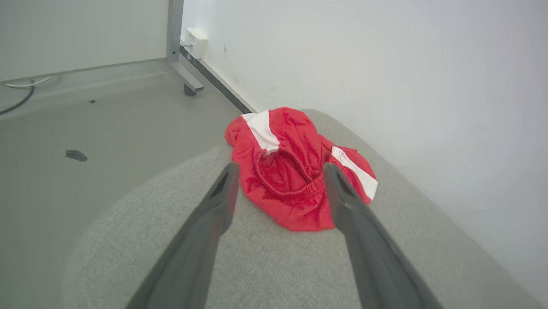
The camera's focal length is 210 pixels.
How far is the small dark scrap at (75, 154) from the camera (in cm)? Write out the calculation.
Real size ≈ 5.9 cm
Endpoints: (65, 151), (87, 158)
Size in pixels = √((87 − 65)² + (158 − 151)²) = 23 px
Depth = focal length × real size ÷ size in pixels = 210 × 5.9 ÷ 23 = 53.9 cm
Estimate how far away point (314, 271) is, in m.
0.228
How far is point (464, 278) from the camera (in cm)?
30.5
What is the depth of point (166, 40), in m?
0.702
